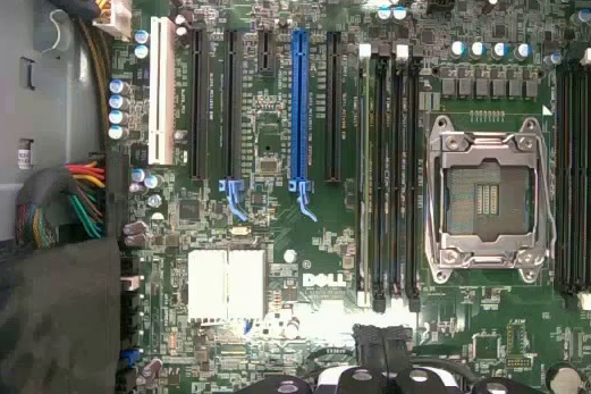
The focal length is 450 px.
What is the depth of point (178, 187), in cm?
20.3
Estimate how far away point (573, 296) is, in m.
0.21
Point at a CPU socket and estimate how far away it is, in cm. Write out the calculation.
Location: (487, 199)
Opposite edges: (488, 132), (488, 268)
Apparent size = 268 - 132 = 136 px
Actual size ≈ 6.3 cm
Depth = focal length * actual size / apparent size = 450 * 6.3 / 136 = 20.8 cm
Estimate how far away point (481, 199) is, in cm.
20.6
